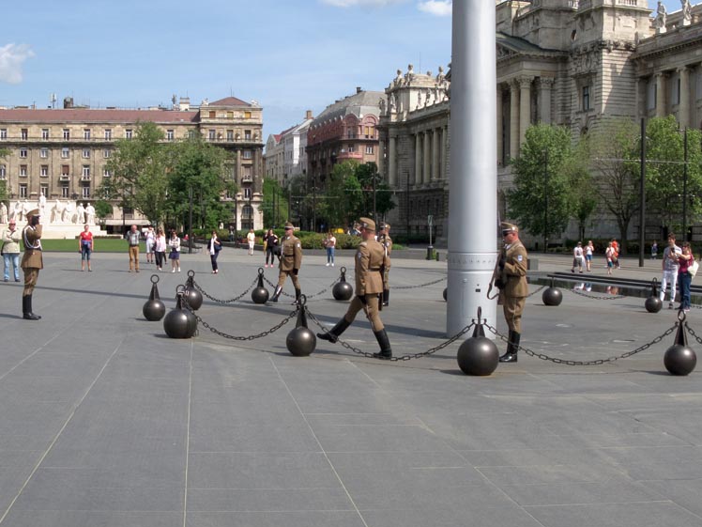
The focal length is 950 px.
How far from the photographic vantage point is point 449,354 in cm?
1420

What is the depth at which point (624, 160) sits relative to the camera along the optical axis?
59.9m

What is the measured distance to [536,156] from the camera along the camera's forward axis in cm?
6749

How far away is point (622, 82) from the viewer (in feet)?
255

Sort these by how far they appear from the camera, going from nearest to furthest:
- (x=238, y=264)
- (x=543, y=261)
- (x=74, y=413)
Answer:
1. (x=74, y=413)
2. (x=238, y=264)
3. (x=543, y=261)

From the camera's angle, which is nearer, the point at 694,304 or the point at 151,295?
the point at 151,295

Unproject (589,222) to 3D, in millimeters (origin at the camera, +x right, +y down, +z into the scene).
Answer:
(19143, -3305, 75962)

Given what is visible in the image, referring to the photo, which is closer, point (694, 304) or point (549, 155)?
point (694, 304)

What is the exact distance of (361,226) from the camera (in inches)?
551

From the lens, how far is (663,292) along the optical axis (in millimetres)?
23389

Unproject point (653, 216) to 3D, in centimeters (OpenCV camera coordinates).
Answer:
(2274, -352, 7118)

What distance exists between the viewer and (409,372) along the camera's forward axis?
40.6 ft

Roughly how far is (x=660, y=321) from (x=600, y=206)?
185 ft

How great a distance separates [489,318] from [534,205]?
53.9 m

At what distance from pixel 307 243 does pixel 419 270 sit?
20639mm

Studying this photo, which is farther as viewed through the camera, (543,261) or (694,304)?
(543,261)

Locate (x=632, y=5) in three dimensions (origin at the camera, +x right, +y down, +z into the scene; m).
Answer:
(22.93, -21.05, 77.41)

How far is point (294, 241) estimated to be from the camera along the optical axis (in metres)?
20.7

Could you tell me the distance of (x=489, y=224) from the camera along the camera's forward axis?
49.4ft

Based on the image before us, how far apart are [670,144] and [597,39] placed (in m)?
20.1

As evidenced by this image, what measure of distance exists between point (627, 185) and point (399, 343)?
55.2 metres

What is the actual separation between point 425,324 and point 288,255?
3.67m

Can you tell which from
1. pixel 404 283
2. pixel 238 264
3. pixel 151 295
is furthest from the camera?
pixel 238 264
